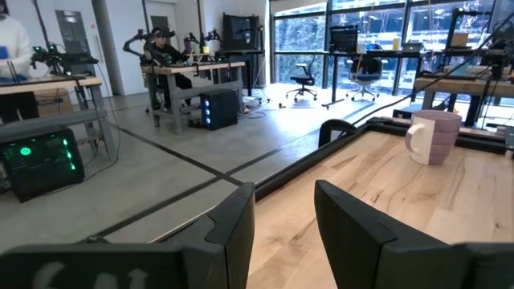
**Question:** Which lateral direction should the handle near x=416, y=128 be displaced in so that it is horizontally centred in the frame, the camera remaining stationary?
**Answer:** Left

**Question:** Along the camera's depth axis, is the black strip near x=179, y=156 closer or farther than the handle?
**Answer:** Farther

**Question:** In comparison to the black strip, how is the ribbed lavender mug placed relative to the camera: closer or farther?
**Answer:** Closer

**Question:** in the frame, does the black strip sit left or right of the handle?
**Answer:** Left

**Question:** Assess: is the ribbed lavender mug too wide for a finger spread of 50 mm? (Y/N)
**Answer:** Y

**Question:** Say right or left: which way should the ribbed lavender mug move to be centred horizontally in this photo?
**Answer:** Left

